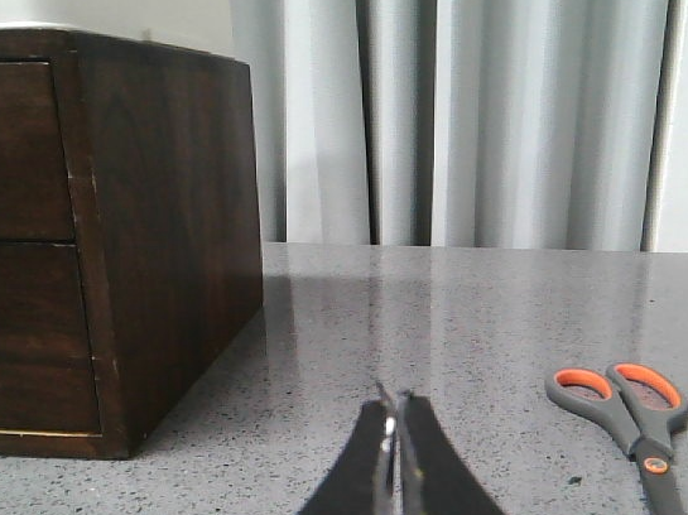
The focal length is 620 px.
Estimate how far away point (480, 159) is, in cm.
75.0
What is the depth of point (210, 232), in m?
0.413
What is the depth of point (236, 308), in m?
0.473
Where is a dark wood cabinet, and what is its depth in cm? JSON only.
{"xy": [163, 227], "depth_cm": 34.6}
